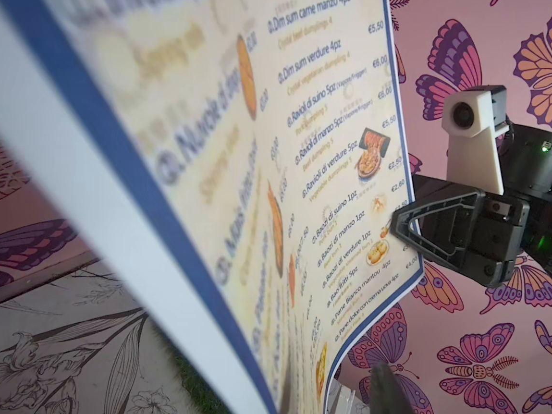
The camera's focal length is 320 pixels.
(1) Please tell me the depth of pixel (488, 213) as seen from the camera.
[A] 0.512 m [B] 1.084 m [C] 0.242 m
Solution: C
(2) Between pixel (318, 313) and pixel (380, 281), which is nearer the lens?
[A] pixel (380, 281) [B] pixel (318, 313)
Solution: B
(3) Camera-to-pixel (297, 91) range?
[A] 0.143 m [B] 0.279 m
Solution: A
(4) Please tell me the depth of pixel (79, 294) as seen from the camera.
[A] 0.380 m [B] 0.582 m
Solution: B
